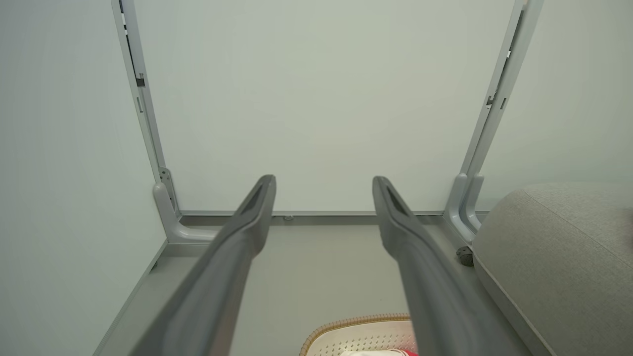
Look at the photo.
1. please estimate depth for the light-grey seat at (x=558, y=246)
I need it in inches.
approximately 17.4 in
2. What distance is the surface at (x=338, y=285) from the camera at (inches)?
approximately 26.3 in
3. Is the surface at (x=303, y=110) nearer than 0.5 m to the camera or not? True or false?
false
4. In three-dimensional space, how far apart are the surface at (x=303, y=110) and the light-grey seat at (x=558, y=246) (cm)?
approximately 63.5 cm
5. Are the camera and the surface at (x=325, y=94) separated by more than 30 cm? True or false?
true
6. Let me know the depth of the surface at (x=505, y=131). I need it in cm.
approximately 76.7 cm
